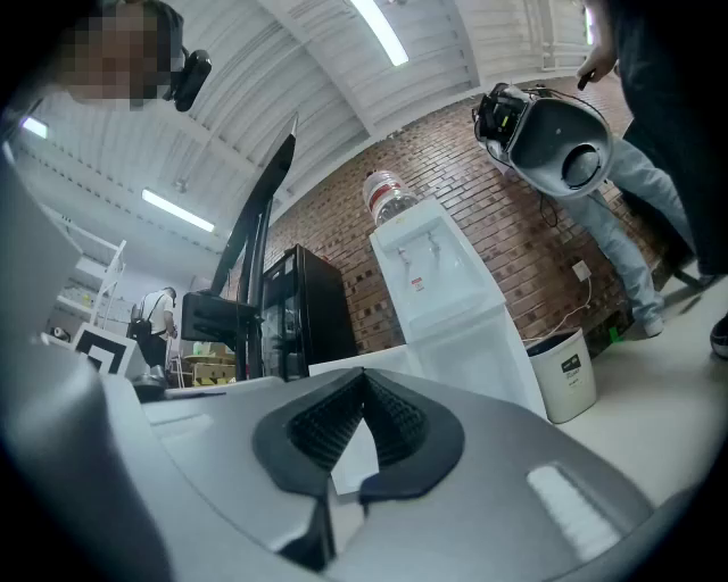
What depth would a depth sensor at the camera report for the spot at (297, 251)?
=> 0.859 m
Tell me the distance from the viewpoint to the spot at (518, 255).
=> 0.687 m
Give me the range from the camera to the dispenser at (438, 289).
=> 0.497 m
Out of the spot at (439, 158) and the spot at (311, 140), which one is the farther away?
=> the spot at (311, 140)
